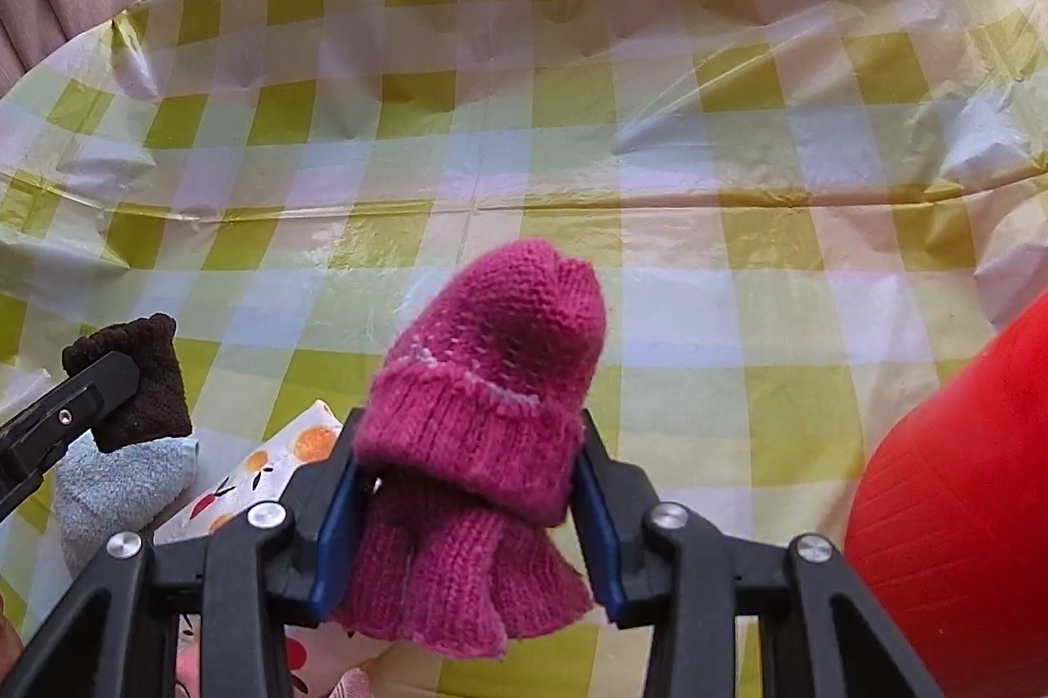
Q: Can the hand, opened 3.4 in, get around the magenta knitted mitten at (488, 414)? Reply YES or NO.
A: YES
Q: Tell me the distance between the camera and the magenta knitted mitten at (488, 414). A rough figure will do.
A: 3 in
